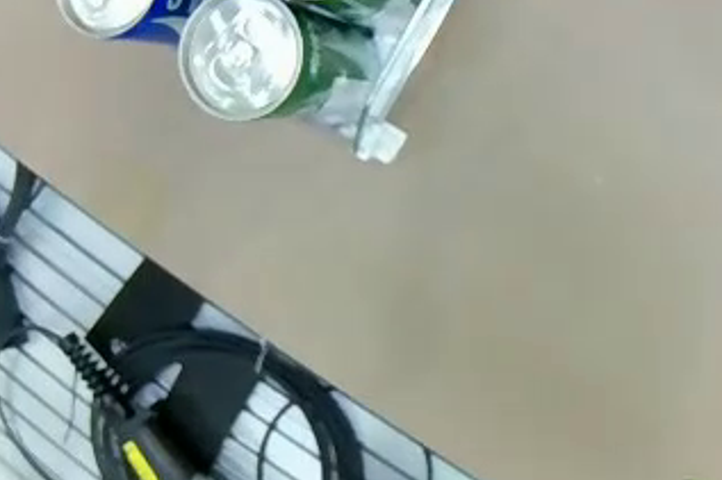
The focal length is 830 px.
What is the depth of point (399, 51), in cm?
42.9
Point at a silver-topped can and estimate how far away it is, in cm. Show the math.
Location: (260, 58)
Edges: (252, 120), (296, 10)
Span in the image = sqrt((296 - 252)^2 + (120 - 10)^2) = 118 px
Actual span ≈ 4.5 cm
Depth = focal length * actual span / span in the image = 830 * 4.5 / 118 = 31.7 cm
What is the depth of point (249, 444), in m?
0.647
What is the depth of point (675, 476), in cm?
45.6
